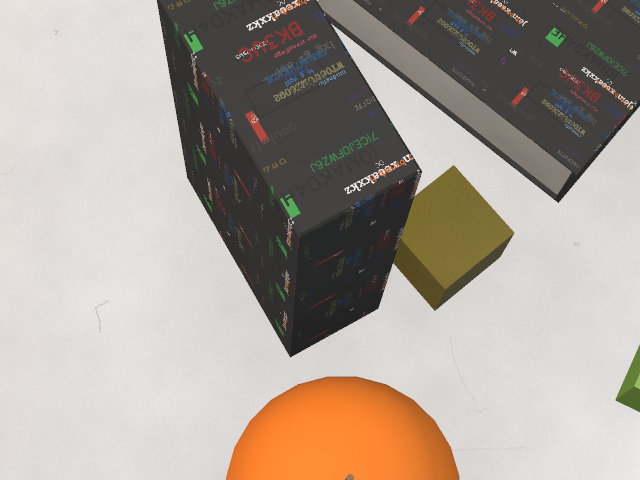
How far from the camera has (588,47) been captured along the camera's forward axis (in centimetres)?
55.5

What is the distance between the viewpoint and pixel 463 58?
55.2 cm

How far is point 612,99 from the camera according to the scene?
1.802 feet

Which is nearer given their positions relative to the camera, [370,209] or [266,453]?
[370,209]

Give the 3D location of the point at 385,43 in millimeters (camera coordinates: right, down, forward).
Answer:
(26, -79, 575)

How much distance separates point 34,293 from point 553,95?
0.214 meters

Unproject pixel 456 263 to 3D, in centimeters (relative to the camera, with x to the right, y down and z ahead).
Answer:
(5.0, 0.9, 53.1)

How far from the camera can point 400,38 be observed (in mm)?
561

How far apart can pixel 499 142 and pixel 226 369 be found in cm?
14.1

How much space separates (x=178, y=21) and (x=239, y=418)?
0.190 metres

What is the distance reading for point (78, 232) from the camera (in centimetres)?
56.5

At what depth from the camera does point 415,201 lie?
53.7 cm

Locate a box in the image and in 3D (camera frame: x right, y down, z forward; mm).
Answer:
[289,158], at (-8, -23, 398)

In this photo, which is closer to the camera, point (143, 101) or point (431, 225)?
point (431, 225)

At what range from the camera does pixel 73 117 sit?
0.578 metres

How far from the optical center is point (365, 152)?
1.311 ft

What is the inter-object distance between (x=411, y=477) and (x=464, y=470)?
77mm

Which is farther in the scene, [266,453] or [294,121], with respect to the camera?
[266,453]
